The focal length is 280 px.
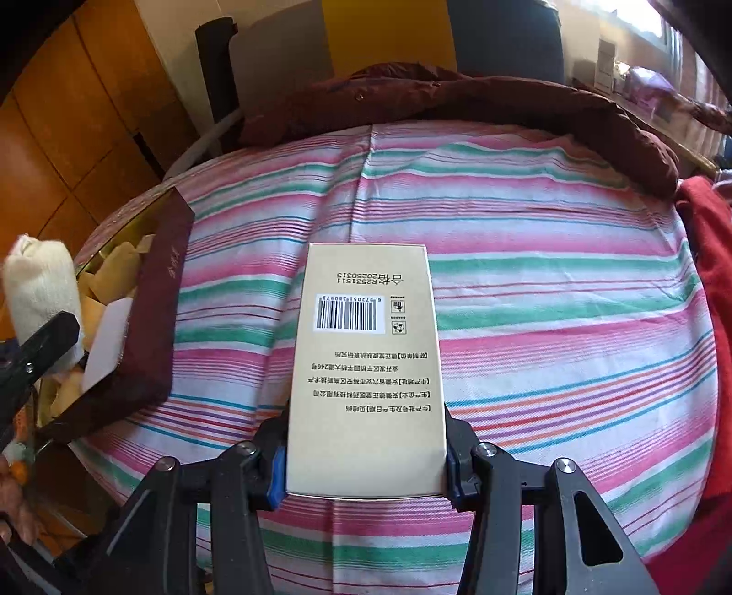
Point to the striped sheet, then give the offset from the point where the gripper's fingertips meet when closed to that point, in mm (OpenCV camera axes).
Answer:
(549, 298), offset (125, -52, 33)

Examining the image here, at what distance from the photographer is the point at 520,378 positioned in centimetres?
14.0

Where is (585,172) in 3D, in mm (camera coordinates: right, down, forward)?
(272, -182, 230)

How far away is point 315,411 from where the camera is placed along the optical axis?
0.269ft

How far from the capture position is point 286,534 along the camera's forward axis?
0.116 metres

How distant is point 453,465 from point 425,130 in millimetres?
379

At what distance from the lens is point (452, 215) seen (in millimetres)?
213

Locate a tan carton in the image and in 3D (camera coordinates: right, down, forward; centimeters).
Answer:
[366,366], at (0.1, 1.5, 8.9)

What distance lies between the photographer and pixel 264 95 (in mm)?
692

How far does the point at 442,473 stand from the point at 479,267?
0.148 m

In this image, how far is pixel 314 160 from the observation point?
0.307m

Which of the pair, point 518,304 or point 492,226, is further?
point 492,226

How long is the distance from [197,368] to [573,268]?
0.973 feet

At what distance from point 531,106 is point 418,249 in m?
0.371

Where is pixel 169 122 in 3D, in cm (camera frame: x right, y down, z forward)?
(-92.2, -93.3, 83.1)

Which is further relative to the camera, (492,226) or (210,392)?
(492,226)

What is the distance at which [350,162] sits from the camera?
0.934 feet

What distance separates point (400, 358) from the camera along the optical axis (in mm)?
90

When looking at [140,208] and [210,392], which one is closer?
[210,392]
